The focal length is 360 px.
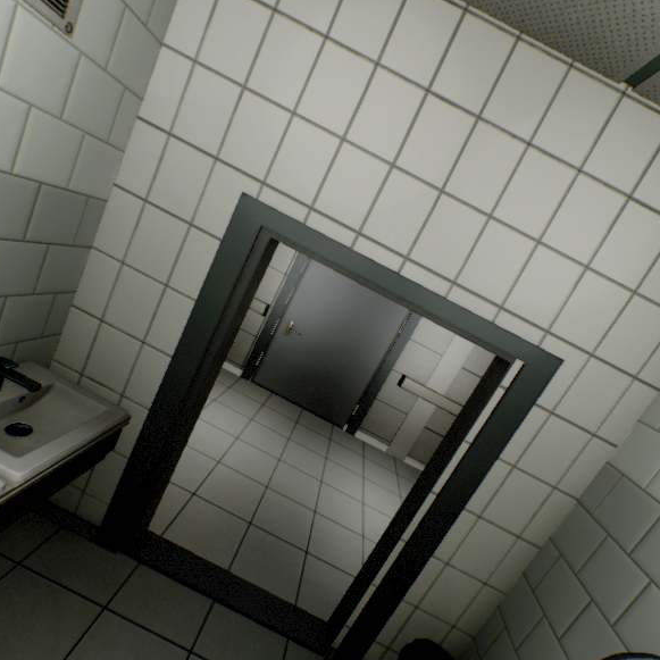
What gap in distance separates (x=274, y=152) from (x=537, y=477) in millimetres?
2072

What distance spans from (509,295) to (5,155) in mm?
2071

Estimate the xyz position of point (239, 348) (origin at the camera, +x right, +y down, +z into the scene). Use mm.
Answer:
(-1305, 275, 5235)

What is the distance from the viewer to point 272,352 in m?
5.18

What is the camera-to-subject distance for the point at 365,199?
5.64ft

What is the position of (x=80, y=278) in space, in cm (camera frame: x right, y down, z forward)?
(-129, -26, 190)

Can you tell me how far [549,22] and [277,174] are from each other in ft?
4.02

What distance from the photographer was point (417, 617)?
2.02 metres

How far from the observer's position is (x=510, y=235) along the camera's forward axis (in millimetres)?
1681

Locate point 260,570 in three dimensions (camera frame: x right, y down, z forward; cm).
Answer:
(-48, 168, 247)

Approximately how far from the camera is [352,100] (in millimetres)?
1663

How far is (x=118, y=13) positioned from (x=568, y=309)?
7.37 feet

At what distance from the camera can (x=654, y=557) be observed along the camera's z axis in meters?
1.37

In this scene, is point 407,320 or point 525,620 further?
point 407,320

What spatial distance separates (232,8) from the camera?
1656mm

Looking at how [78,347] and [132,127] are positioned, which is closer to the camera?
[132,127]

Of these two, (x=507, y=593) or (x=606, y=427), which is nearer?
(x=606, y=427)

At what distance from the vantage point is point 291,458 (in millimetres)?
3938

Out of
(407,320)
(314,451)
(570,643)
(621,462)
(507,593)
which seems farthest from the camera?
(407,320)

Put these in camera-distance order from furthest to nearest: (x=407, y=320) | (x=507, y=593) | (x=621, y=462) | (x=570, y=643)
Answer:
(x=407, y=320) → (x=507, y=593) → (x=621, y=462) → (x=570, y=643)

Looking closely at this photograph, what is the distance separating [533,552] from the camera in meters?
1.90

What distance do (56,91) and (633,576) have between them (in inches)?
113

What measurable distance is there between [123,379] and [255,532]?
161 cm
